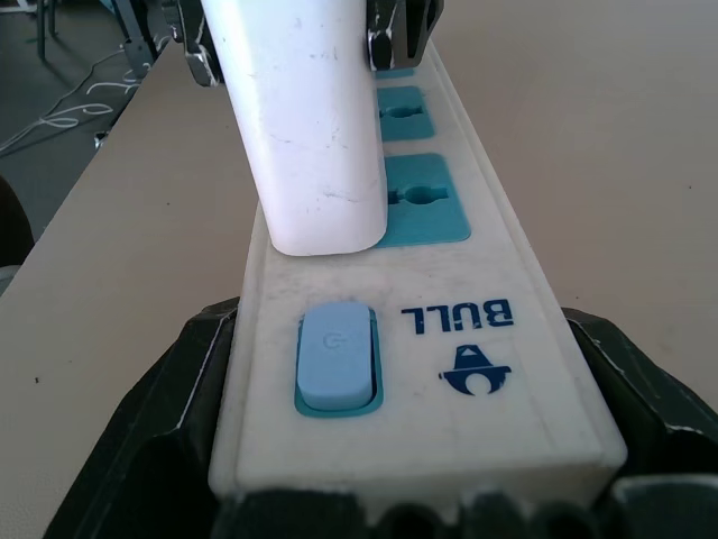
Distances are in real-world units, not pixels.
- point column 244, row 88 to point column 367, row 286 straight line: 39 millimetres
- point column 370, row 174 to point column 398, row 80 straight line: 74 millimetres
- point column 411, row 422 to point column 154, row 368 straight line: 40 millimetres
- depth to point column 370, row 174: 78 millimetres
